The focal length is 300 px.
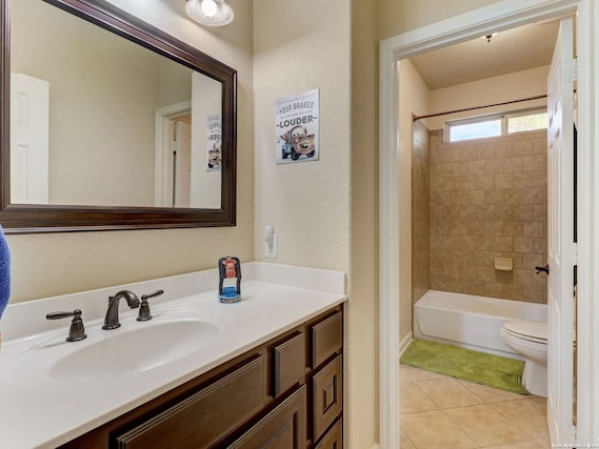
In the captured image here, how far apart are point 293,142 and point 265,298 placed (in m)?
0.76

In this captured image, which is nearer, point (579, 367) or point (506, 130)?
point (579, 367)

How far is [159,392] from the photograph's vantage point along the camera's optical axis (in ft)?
1.98

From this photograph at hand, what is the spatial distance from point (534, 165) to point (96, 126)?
11.7 ft

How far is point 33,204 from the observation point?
2.96 feet

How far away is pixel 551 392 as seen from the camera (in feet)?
5.02

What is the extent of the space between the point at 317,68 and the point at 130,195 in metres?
0.99

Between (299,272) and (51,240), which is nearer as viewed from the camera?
(51,240)

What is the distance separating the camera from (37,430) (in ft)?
1.55

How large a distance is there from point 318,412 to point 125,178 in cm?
113

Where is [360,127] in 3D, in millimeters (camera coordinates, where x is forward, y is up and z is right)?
(1368, 447, 283)

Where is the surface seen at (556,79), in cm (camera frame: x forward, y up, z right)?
(138, 69, 122)

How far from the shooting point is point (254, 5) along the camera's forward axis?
64.1 inches

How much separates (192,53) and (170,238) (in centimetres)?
82

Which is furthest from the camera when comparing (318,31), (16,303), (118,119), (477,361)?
(477,361)

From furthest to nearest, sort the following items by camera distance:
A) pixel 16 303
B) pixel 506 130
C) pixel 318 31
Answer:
pixel 506 130, pixel 318 31, pixel 16 303

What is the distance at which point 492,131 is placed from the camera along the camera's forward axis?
313 cm

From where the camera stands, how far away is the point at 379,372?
1.51 m

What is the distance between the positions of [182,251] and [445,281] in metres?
3.02

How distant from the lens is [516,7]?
3.98ft

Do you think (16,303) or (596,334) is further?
(596,334)

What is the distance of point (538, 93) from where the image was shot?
2847 millimetres

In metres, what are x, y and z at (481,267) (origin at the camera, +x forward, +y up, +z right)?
(3.16, -0.47, 1.96)
